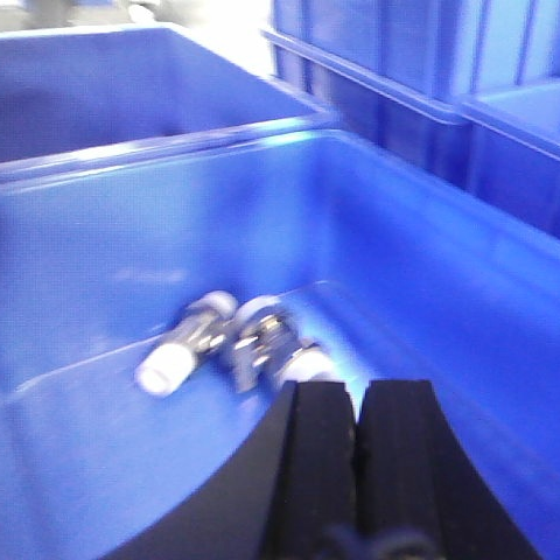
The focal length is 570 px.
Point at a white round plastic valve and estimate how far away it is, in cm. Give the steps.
Pixel: (168, 366)
Opposite edges: (149, 354), (181, 383)
Apparent size = √((181 - 149)² + (383 - 354)²) = 43 px
Actual size ≈ 3.2 cm
Depth = focal length × actual size / apparent size = 570 × 3.2 / 43 = 42.4 cm
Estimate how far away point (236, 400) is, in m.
0.421
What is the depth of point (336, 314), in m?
0.519
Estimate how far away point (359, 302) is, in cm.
52.6
